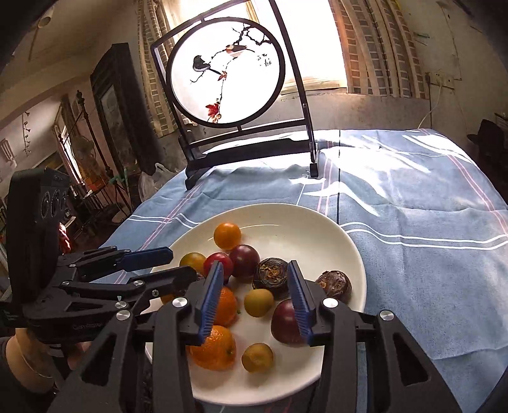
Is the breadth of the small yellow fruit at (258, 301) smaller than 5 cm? Yes
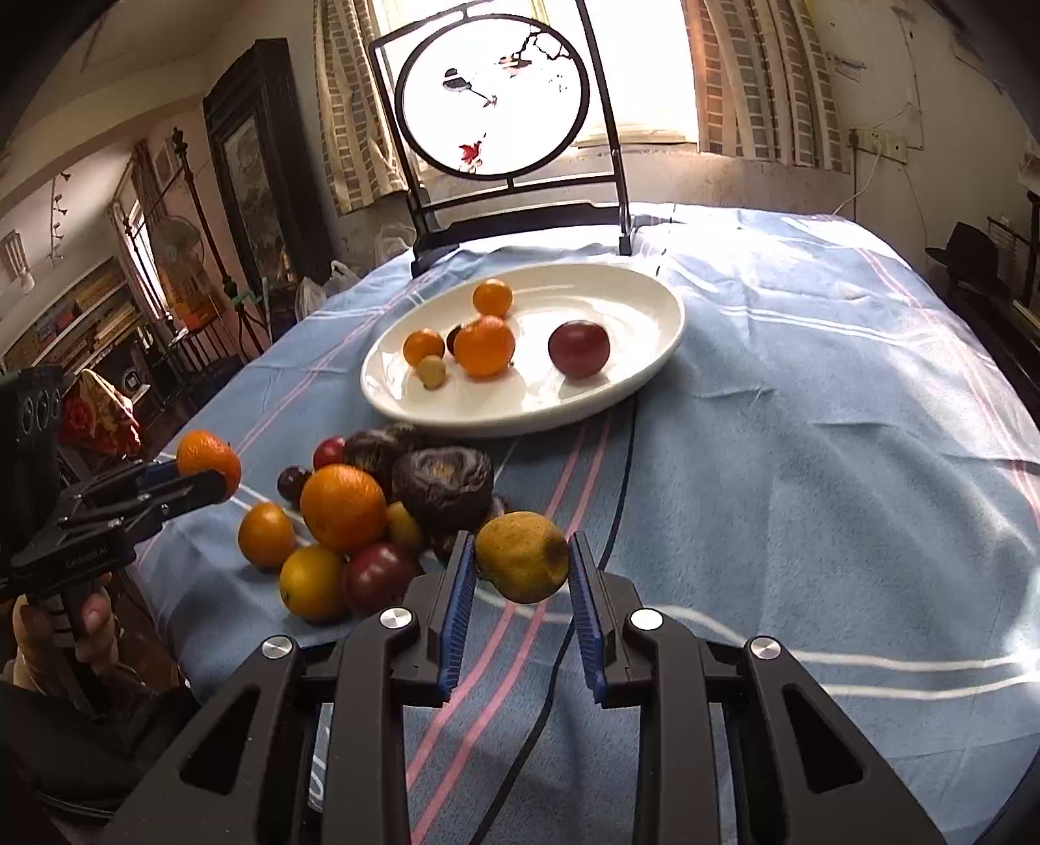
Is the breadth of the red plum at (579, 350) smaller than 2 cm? No
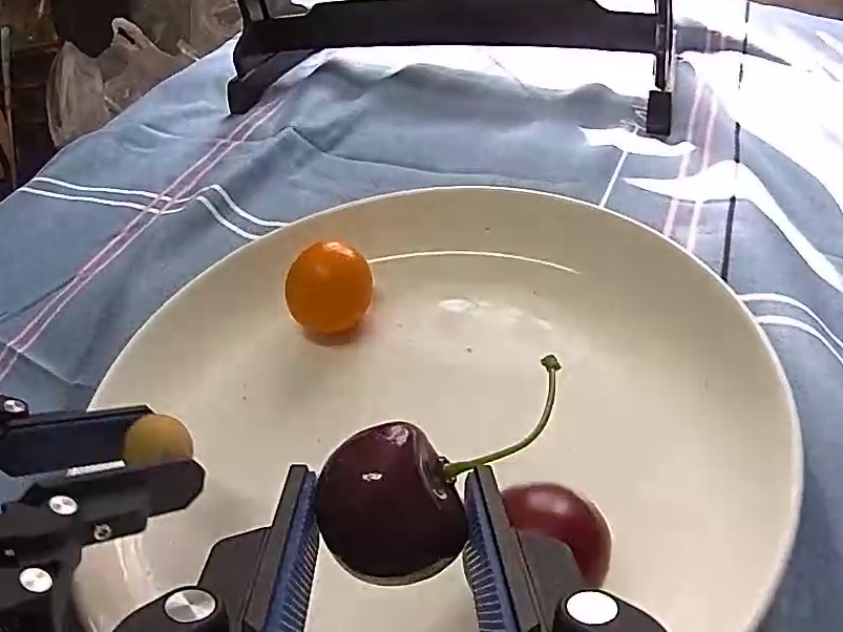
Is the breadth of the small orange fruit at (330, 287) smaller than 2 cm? No
